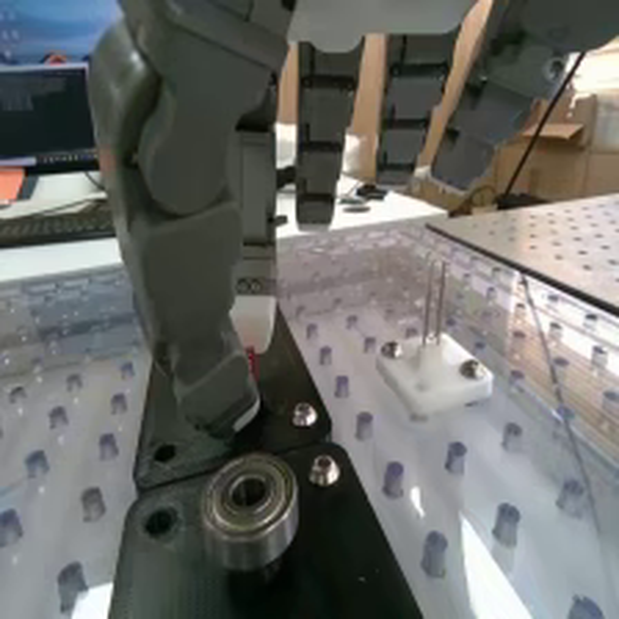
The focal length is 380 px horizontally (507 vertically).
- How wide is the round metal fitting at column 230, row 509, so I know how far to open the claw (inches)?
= 0.9
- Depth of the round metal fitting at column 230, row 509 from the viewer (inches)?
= 3.4
